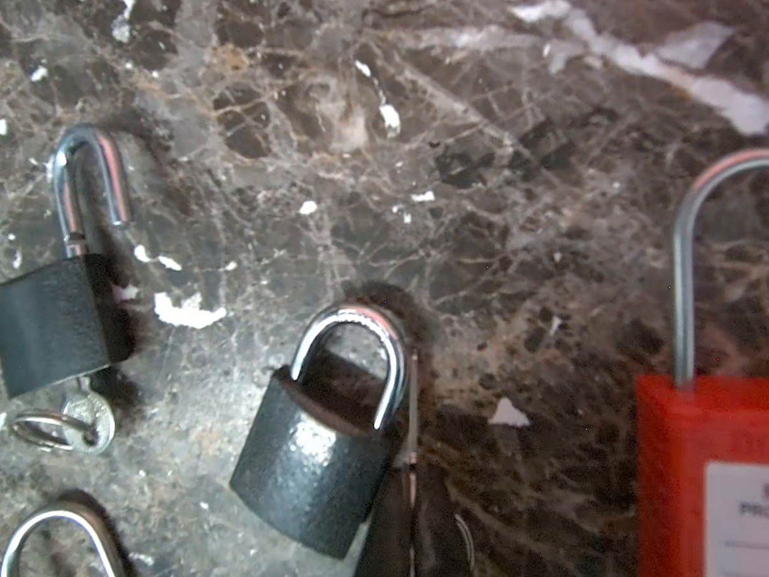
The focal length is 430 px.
The width of the dark lock @ <313, 463> is 32 mm.
The dark lock @ <313, 463> is at a depth of 95 mm.
